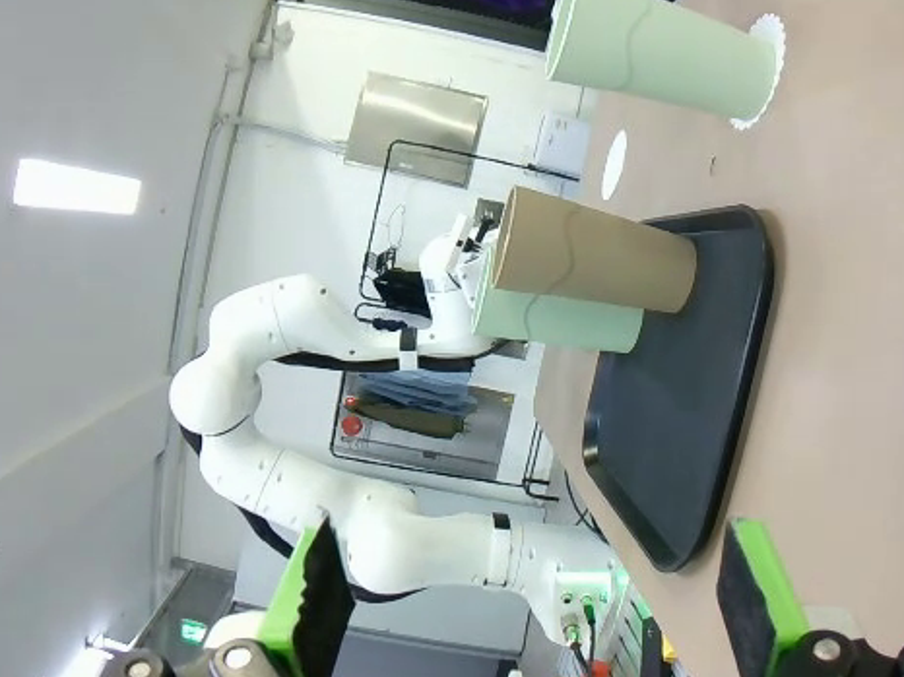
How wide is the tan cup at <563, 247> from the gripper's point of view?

Somewhere near 69 mm.

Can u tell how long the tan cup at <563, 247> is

161 mm, roughly.

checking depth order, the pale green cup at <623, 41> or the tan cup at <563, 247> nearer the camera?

Closer: the pale green cup

